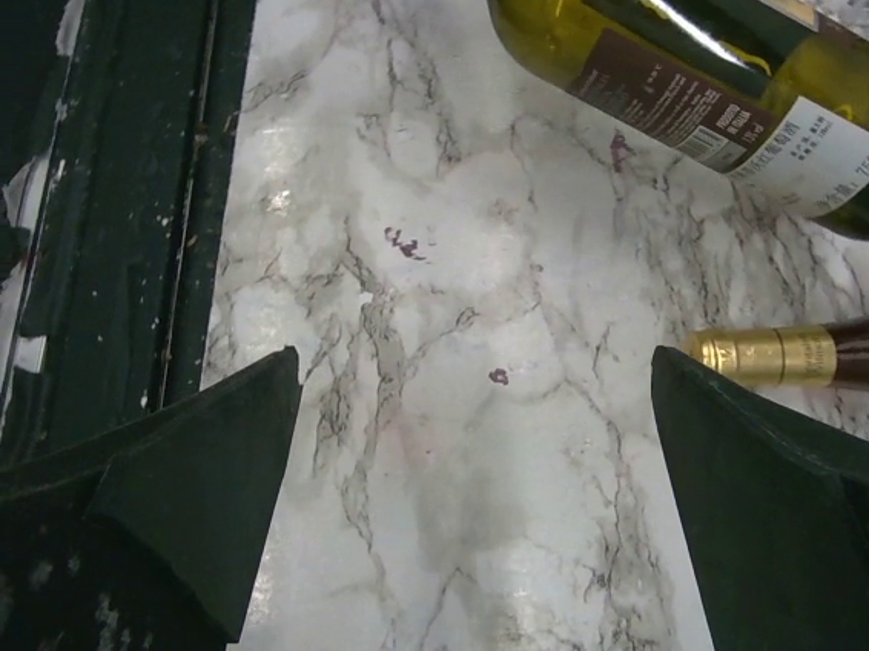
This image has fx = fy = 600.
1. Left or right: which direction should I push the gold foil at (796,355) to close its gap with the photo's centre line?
Left
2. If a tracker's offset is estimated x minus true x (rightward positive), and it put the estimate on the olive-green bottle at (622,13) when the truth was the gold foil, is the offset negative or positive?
Negative
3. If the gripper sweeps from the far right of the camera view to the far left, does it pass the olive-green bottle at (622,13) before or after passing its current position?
Before
